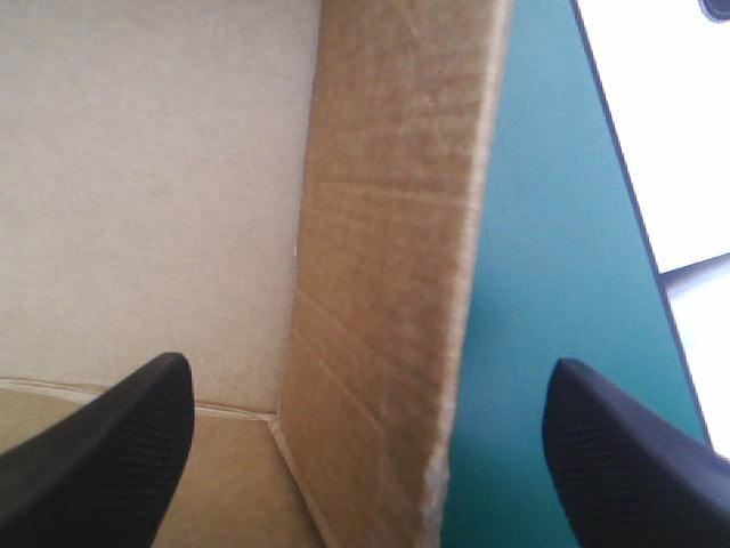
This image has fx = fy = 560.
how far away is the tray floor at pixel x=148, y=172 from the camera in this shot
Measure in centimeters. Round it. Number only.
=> 20
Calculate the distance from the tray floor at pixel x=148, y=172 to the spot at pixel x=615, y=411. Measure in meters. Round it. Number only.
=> 0.17
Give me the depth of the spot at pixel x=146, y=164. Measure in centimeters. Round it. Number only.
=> 20
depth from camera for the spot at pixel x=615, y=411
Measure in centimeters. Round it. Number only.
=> 10
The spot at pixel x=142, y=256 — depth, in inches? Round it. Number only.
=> 8
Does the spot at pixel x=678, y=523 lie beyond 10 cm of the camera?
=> No.
